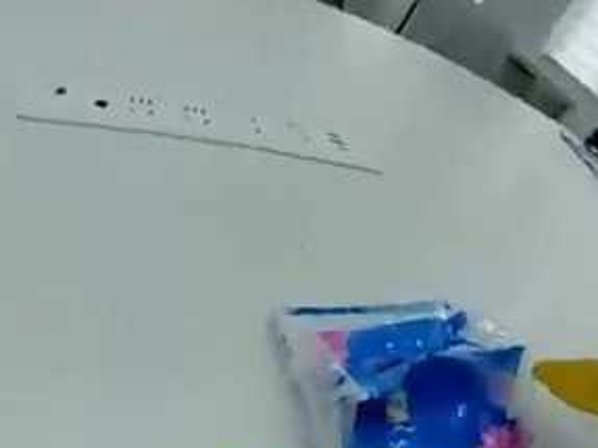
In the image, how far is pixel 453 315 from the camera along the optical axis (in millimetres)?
263

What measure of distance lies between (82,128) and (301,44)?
15.16 inches

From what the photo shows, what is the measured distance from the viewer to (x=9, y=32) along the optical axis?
1.028 feet

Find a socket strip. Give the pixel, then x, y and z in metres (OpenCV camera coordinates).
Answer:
(203, 121), at (-0.074, -0.079, 0.328)

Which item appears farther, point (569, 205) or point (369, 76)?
point (569, 205)

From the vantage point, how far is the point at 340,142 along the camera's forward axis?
0.398 meters

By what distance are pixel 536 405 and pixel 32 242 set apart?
32.6cm

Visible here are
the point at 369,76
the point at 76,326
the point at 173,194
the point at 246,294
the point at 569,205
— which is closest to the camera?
the point at 76,326

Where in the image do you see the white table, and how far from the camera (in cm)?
[67, 246], 19.8 cm

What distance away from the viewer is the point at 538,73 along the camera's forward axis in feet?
6.774

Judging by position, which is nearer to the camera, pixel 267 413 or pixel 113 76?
pixel 267 413

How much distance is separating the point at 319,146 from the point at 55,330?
0.879ft

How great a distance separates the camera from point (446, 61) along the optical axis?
103.4cm

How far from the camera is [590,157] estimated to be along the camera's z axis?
1.171 meters

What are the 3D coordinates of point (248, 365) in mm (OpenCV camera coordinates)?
(-24, 65, 195)

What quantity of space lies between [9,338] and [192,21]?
438mm

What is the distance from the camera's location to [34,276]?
0.583ft

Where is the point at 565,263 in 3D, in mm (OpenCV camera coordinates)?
(317, 42, 457)

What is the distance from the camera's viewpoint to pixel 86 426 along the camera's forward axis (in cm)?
14.3
